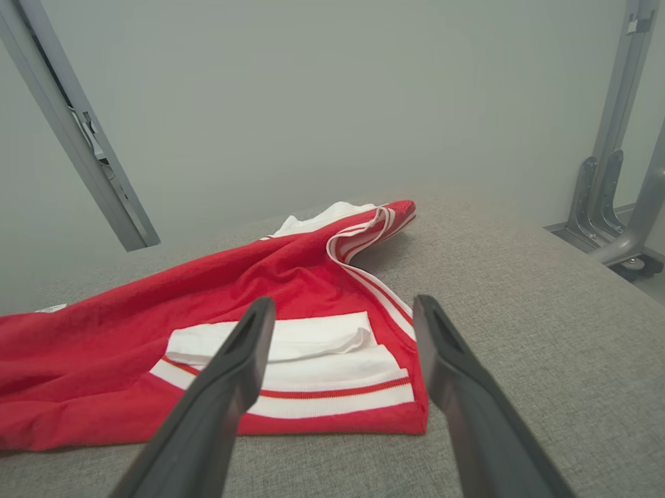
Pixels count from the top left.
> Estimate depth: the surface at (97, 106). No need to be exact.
0.57 metres
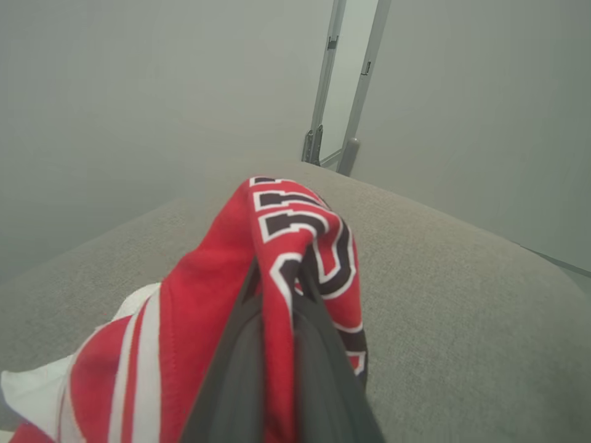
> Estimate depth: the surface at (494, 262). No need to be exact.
0.35 metres
